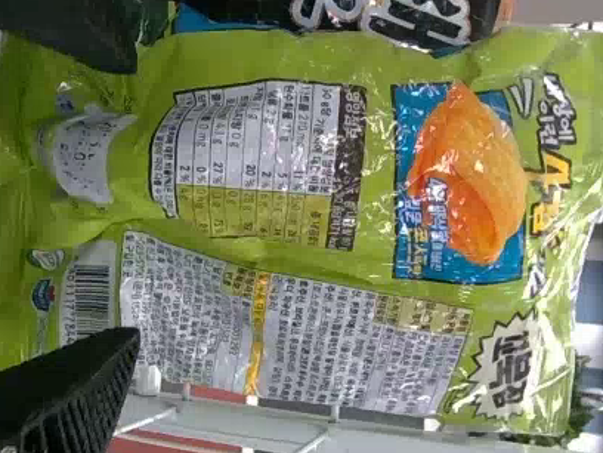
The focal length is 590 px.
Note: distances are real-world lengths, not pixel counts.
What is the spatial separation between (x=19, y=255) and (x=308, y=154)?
0.114m

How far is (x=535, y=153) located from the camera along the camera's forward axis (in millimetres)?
201

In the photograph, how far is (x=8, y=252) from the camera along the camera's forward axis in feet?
0.715

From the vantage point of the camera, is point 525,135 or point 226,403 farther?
point 226,403

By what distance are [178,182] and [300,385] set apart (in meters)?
0.091

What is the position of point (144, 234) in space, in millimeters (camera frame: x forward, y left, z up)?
(204, 53, -3)

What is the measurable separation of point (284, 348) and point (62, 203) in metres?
0.091

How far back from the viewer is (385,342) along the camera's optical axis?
213 millimetres

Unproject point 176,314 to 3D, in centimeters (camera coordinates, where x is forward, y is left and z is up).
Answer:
(21.6, 4.4, -3.1)

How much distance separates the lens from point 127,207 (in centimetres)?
19.1

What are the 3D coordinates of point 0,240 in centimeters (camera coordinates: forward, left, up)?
(21.6, 10.5, -0.5)

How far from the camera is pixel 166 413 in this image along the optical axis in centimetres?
27.2

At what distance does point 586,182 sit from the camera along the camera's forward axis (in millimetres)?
216

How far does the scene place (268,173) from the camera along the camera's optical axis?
0.615 feet

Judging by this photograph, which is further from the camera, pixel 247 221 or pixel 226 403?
pixel 226 403

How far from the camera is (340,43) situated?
0.641 ft

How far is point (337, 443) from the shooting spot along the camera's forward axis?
25.0 cm

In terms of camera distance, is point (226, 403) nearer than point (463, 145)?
No

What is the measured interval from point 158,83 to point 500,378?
16.9cm

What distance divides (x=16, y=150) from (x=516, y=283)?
0.180 meters

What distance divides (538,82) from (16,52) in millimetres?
179
